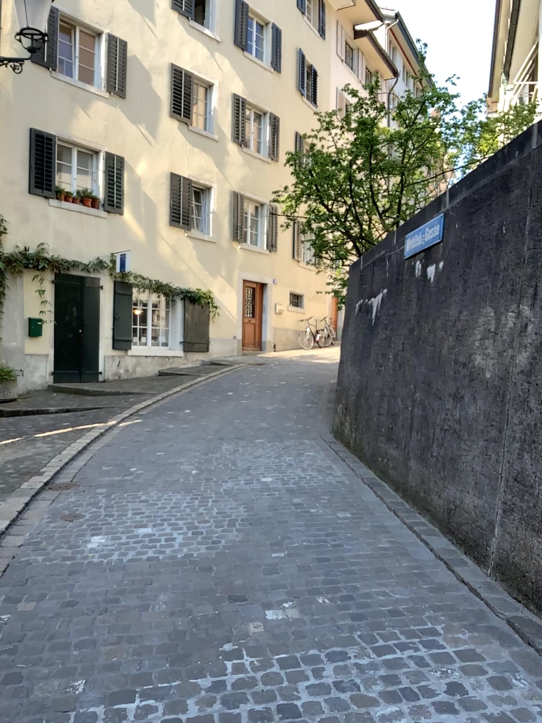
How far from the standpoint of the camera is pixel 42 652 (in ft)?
8.25

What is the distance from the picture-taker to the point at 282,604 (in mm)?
2928

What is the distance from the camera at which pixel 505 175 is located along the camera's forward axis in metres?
3.53

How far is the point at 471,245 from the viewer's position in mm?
3957

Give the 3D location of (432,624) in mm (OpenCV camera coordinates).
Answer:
(722, 1197, 2738)

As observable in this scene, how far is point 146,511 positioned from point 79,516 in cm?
47

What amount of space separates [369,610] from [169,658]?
98 centimetres

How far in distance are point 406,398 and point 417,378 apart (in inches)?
10.6

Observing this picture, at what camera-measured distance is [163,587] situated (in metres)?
3.12

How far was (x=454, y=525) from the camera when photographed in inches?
146

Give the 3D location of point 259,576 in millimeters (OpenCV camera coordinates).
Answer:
(-67, 1169, 3266)

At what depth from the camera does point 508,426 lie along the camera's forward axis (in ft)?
10.6

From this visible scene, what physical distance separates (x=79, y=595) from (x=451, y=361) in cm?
267

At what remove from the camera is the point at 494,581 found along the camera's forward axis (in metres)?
3.11

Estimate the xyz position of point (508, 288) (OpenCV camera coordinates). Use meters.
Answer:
(1.34, -0.40, 3.43)

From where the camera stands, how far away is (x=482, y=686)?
89.5 inches

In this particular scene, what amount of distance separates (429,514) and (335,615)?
5.07 feet

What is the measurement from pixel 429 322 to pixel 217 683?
3051 millimetres
